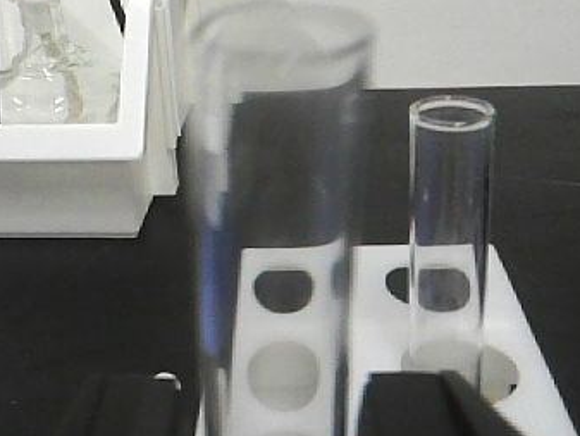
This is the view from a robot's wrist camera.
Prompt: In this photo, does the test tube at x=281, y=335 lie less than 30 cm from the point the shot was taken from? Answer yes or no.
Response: yes

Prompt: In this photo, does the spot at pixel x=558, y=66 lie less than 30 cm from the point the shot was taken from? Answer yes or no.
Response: no

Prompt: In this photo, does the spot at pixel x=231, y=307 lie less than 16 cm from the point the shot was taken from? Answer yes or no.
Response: yes

